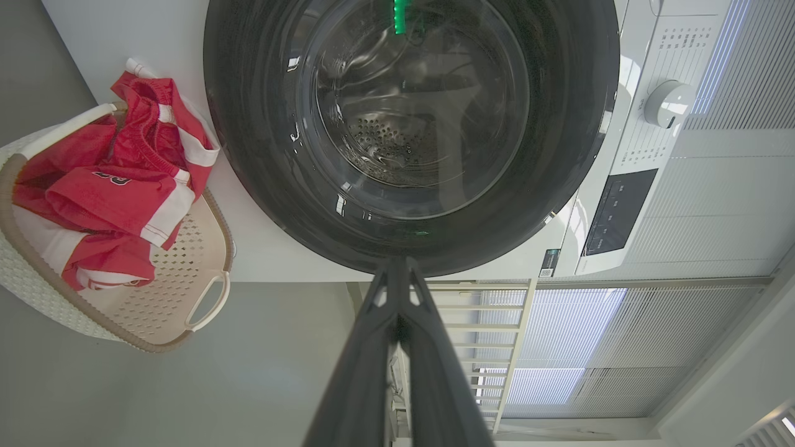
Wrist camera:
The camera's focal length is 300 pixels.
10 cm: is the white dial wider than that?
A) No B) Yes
A) No
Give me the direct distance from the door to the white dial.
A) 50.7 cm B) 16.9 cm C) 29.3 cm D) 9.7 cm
A) 50.7 cm
